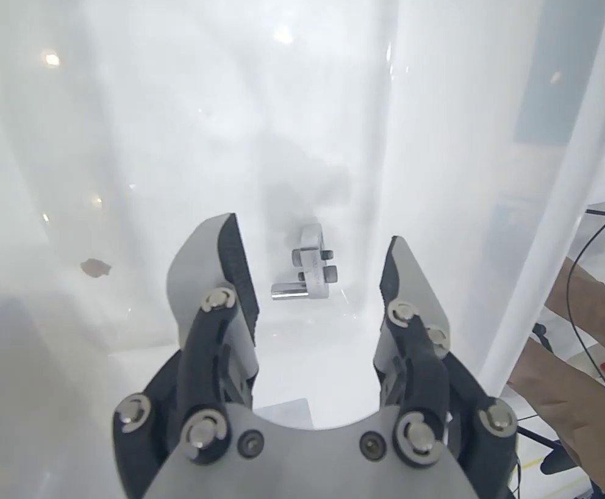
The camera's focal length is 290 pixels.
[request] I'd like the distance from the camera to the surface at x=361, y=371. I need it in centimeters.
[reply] It's 24.0 cm away.
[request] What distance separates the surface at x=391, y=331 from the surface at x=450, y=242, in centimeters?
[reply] They're about 13.1 cm apart.
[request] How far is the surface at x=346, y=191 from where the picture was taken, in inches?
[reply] Depth: 6.4 in.
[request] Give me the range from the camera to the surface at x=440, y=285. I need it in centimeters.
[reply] It's 21.3 cm away.
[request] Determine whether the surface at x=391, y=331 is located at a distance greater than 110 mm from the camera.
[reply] No
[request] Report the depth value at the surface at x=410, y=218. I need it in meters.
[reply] Somewhere near 0.180 m.
